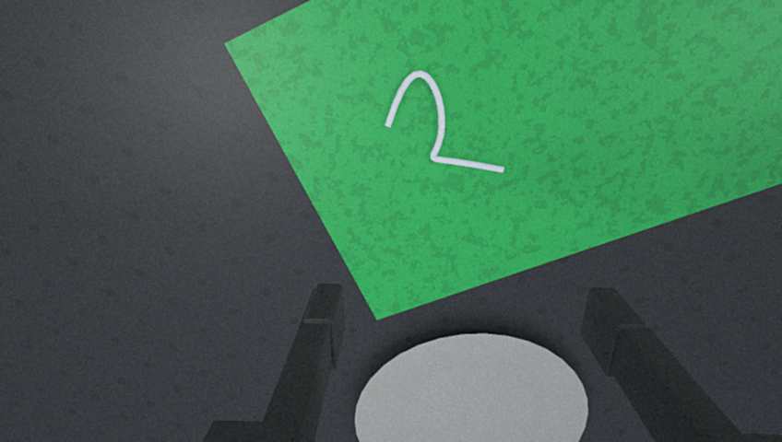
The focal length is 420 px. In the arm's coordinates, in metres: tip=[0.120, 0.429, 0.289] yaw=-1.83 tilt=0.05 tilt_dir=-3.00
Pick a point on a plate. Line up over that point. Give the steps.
Plate: at (473, 394)
Spot straight below the gripper: (427, 158)
Offset right in the image: about 0.057 m
Offset up in the image: about -0.259 m
Image right, in the arm's axes = (cos(yaw), sin(yaw)) = (cos(-1.83), sin(-1.83)) = (-0.256, -0.967)
Image up, in the arm's axes = (-sin(yaw), cos(yaw)) = (0.967, -0.256)
Move = offset right * image right + offset up * image up = 0.057 * (-0.256, -0.967) + (-0.259) * (0.967, -0.256) = (-0.265, 0.011) m
Target = tip + move = (0.120, 0.429) + (-0.265, 0.011) = (-0.145, 0.440) m
Distance to move = sqrt((-0.265)^2 + 0.011^2) = 0.265 m
Lined up before moving (within 0.02 m)? 0.265 >= 0.02, so no
